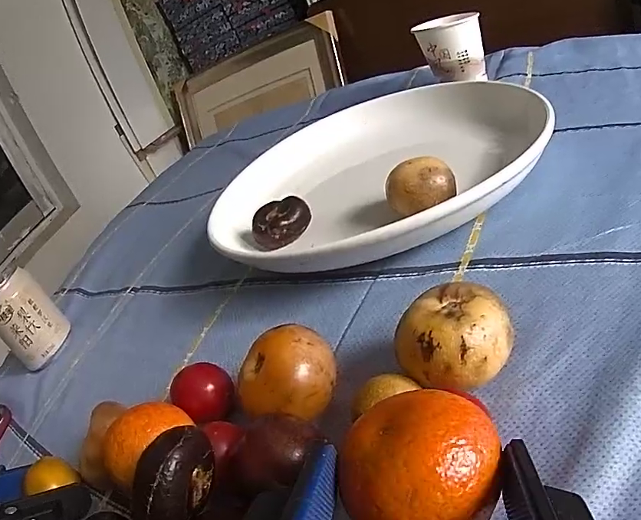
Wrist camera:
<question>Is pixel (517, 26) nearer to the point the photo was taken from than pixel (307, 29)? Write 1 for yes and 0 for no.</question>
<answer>1</answer>
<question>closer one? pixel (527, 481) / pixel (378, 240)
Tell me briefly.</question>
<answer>Looks like pixel (527, 481).</answer>
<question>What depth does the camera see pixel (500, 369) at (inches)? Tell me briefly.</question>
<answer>Looks like 6.4 inches.</answer>
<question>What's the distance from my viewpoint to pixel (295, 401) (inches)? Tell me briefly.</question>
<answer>The camera is 7.1 inches from pixel (295, 401).</answer>
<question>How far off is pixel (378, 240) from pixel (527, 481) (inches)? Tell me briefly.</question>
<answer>Just about 6.1 inches.</answer>
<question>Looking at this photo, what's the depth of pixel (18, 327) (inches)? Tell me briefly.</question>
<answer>Looks like 14.7 inches.</answer>
